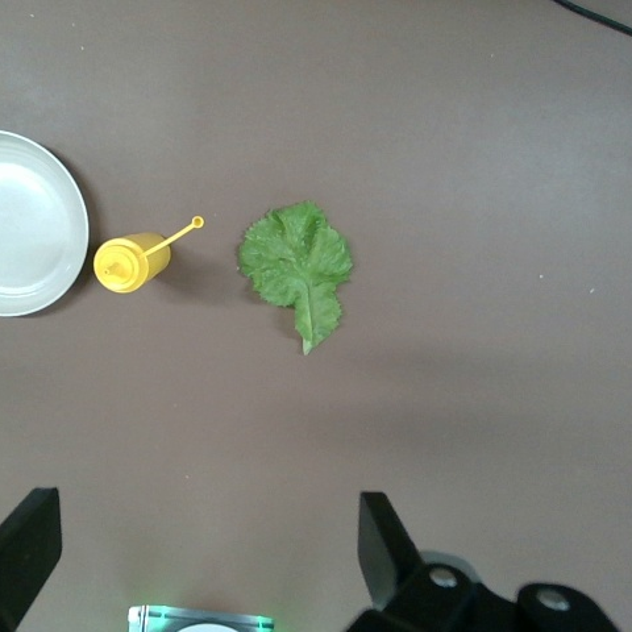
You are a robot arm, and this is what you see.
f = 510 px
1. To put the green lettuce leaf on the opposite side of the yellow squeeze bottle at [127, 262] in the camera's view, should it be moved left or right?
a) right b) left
b) left
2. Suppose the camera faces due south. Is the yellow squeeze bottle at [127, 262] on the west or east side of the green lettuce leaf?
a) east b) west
a) east
